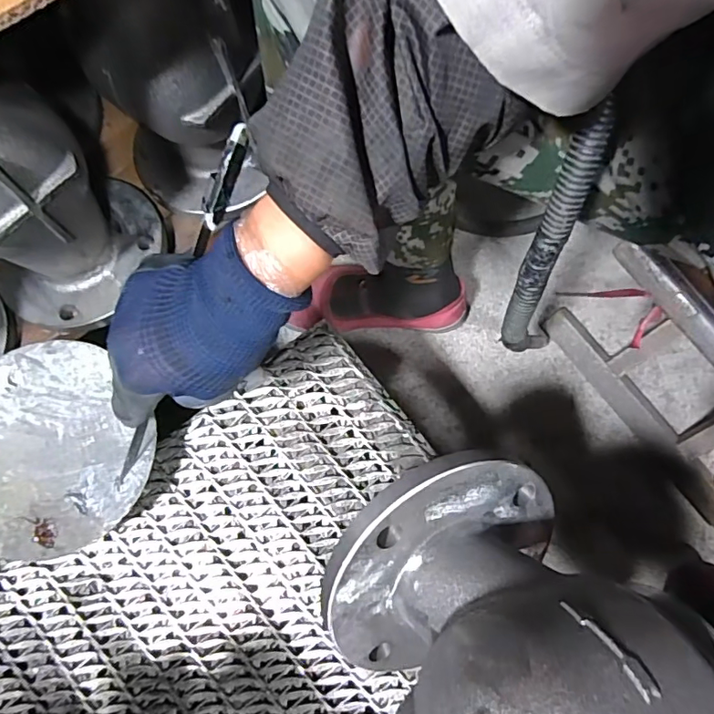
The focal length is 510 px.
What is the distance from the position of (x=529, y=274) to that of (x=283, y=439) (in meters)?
0.236

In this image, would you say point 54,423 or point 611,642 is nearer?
point 611,642

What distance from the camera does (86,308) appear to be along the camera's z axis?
517 millimetres

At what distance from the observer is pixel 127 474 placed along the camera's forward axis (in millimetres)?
388

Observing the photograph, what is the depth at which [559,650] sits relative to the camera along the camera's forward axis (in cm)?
21.2

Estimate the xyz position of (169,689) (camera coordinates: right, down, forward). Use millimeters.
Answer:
(-147, 261, 388)

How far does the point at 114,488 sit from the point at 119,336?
0.150m

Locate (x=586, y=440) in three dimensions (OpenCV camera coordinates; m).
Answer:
(0.286, 0.106, 0.621)

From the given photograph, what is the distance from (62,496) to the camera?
15.21 inches

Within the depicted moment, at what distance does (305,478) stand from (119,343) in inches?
7.60

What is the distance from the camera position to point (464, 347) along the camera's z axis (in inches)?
25.92

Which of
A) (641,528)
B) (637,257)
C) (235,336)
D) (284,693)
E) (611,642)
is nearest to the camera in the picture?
(611,642)

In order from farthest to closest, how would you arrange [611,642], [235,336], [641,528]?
1. [641,528]
2. [235,336]
3. [611,642]

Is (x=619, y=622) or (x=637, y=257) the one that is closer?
(x=619, y=622)

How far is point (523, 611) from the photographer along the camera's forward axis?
0.237 metres

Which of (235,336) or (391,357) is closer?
(235,336)

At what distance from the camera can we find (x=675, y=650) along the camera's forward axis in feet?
0.713

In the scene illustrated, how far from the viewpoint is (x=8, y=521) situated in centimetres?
38.2

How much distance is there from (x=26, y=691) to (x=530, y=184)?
21.33 inches

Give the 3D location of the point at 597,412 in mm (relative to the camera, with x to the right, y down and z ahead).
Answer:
(302, 71, 627)

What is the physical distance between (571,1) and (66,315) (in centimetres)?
49.8

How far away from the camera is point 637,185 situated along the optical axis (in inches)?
13.70

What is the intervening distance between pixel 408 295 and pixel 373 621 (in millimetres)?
344
